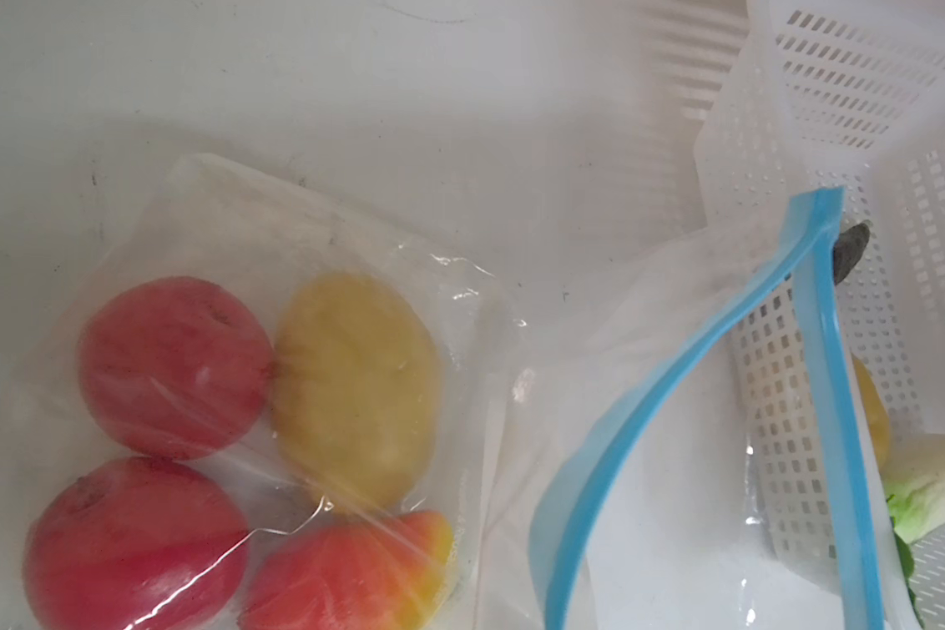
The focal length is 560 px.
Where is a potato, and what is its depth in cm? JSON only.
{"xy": [355, 402], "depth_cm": 22.2}
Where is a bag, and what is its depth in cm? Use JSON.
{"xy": [250, 416], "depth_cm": 20.6}
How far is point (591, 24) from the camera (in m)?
0.379
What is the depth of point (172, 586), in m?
0.177
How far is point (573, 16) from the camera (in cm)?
37.4
